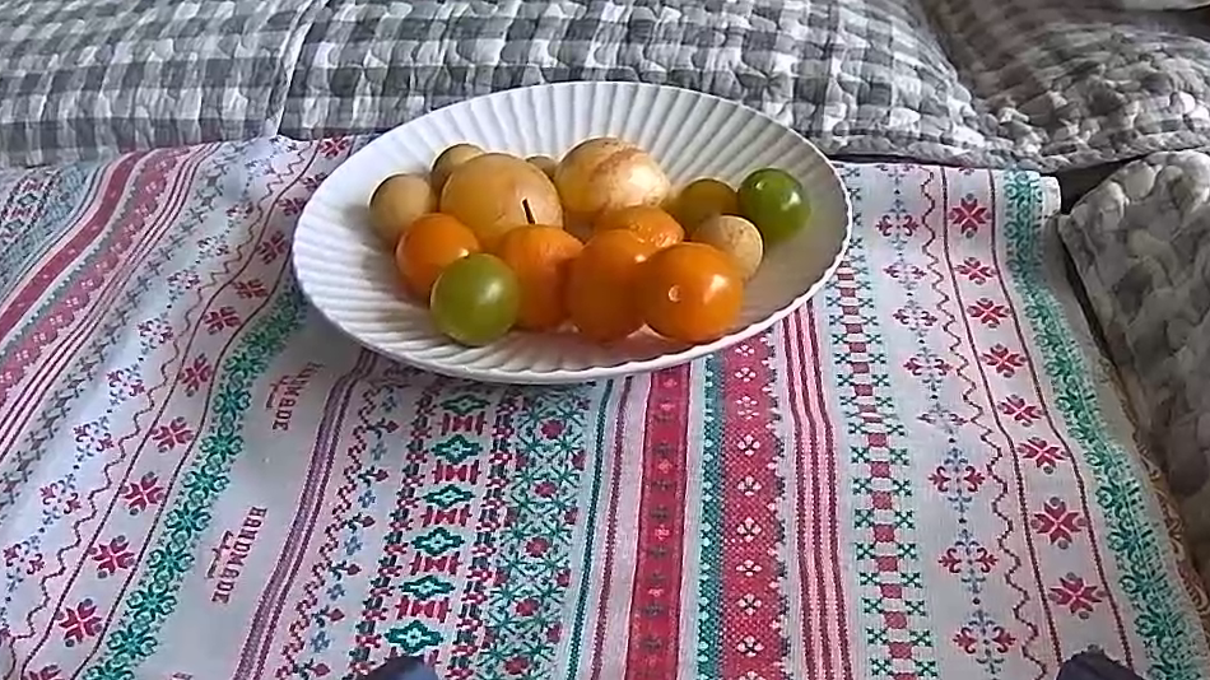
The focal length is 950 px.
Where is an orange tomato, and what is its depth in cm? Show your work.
Pixel: (688, 292)
Opposite edges: (637, 292), (741, 292)
Size in the image = 741 − 637 = 104 px
Real size ≈ 3.1 cm
Distance = focal length × real size / size in the image = 950 × 3.1 / 104 = 28.3 cm
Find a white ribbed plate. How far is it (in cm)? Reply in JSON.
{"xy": [688, 131], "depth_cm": 40.5}
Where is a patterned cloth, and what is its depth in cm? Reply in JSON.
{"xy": [752, 614], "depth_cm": 26.2}
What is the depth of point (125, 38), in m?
0.432
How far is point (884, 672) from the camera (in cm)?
24.8
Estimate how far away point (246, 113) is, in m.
0.431
